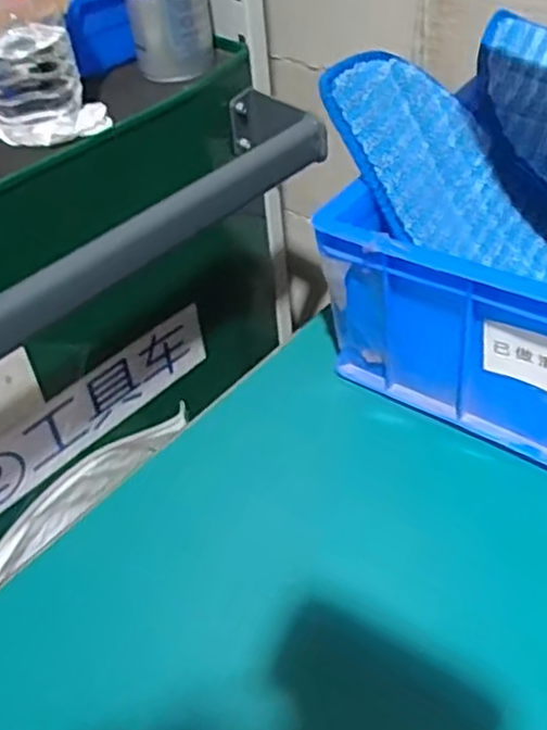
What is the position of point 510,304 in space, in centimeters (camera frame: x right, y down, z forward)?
(12.3, -3.2, 37.8)

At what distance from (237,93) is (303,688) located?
1.518ft

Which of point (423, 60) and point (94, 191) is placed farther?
point (423, 60)

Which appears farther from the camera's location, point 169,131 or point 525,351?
point 169,131

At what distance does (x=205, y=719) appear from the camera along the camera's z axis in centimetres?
36.6

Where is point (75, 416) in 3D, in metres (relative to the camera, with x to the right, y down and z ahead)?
(-0.167, 0.042, 0.637)

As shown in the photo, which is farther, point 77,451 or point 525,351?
point 77,451

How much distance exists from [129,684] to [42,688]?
42 millimetres

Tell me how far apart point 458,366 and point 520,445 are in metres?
0.060

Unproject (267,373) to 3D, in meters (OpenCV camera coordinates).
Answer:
(-0.004, 0.005, 0.510)

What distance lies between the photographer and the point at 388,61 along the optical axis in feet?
1.432

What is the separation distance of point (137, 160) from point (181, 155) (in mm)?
53

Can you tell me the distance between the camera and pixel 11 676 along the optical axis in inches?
15.18

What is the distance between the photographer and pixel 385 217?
445mm

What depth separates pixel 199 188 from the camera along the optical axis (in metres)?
0.532

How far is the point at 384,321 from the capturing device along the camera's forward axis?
17.76 inches

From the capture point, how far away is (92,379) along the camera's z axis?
63.1cm

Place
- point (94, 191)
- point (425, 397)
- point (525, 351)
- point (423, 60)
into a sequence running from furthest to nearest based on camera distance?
point (423, 60)
point (94, 191)
point (425, 397)
point (525, 351)

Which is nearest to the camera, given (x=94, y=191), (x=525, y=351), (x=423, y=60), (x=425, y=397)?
(x=525, y=351)

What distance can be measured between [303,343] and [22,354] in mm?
211

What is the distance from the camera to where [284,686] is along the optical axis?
371 millimetres

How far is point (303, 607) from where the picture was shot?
1.310 ft

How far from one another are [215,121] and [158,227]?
0.523ft
